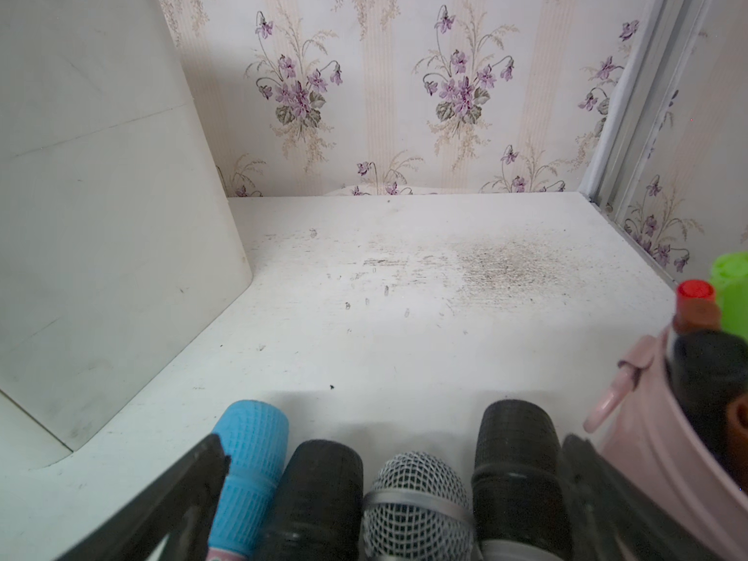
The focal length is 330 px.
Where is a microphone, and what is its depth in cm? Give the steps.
Location: (418, 523)
Opposite edges: (363, 506), (470, 506)
Span in the image = 470 − 363 = 107 px
Actual span ≈ 4.7 cm
Distance from the camera = focal length × actual span ÷ span in the image = 330 × 4.7 ÷ 107 = 14.5 cm
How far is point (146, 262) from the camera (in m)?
0.223
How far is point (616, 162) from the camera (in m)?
0.467
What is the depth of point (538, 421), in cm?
16.9
